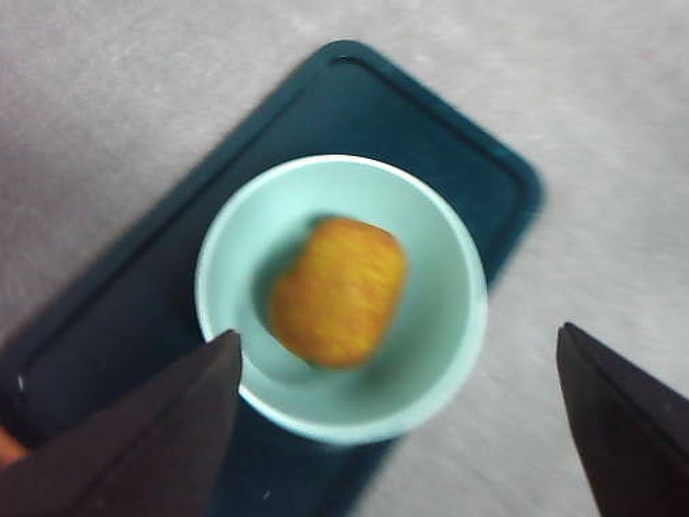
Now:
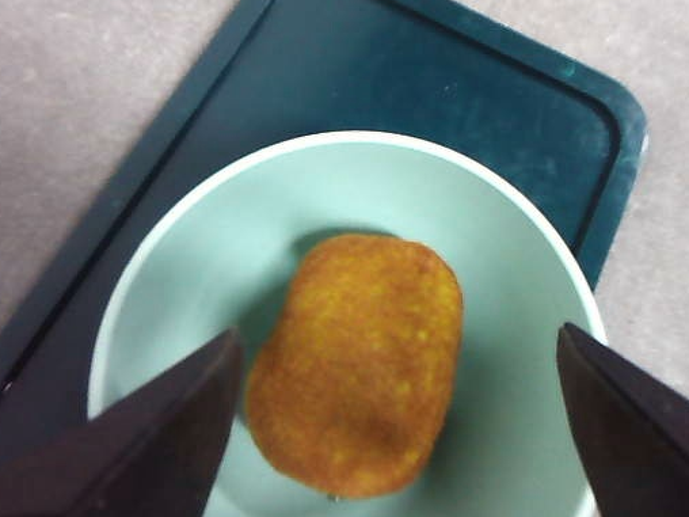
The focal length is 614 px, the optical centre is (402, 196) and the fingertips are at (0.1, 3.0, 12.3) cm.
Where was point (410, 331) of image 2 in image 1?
[374, 275]
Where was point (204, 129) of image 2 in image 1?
[265, 142]
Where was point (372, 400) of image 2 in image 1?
[346, 308]
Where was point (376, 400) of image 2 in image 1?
[349, 308]
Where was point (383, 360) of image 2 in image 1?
[356, 287]
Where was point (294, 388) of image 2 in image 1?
[303, 294]
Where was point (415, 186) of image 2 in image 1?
[389, 197]
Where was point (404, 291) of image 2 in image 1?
[373, 253]
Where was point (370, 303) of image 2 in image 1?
[353, 256]
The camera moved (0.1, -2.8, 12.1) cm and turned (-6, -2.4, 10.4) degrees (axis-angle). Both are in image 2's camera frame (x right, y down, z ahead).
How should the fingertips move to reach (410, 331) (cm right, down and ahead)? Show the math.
Same point in image 1: (374, 275)
Lens distortion: small
With the camera's turn undone = (374, 275) rotated by (6, 2.4, -10.4) degrees = (409, 212)
Disparity in y = 212 - 331 = -119 px
Pixels from centre = 212 - 196 = 16 px
Depth = (focal length * move down - pixels from centre * move ahead) / disparity = (614 * (-2.8) - 16 * 12.1) / (-119) = (-1719.2 - 193.6) / (-119) = -1912.8 / (-119) = 16.1 cm
Right of the camera = (x - centre x) * depth / focal length = (410 - 402) * 16.1 / 614 = 0.2 cm
Down from the camera = (y - centre y) * depth / focal length = (331 - 196) * 16.1 / 614 = 3.5 cm
Offset = (right, down, depth) - fingertips = (0.2, 3.5, 16.1) - (0.1, 3.0, 12.3) = (0.1, 0.5, 3.8) cm
If I closed now, would that point be between the fingertips? no
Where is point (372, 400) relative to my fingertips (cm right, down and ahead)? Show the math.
Same point in image 1: (346, 308)
Lens distortion: small
With the camera's turn undone = (346, 308) rotated by (6, 2.4, -10.4) degrees = (387, 249)
Disparity in y = 249 - 400 = -151 px
Pixels from centre = 249 - 196 = 53 px
Depth = (focal length * move down - pixels from centre * move ahead) / disparity = (614 * (-2.8) - 53 * 12.1) / (-151) = (-1719.2 - 641.3) / (-151) = -2360.5 / (-151) = 15.6 cm
Right of the camera = (x - centre x) * depth / focal length = (372 - 402) * 15.6 / 614 = -0.8 cm
Down from the camera = (y - centre y) * depth / focal length = (400 - 196) * 15.6 / 614 = 5.2 cm
Offset = (right, down, depth) - fingertips = (-0.8, 5.2, 15.6) - (0.1, 3.0, 12.3) = (-0.9, 2.2, 3.3) cm
If I closed now, would that point be between the fingertips? no
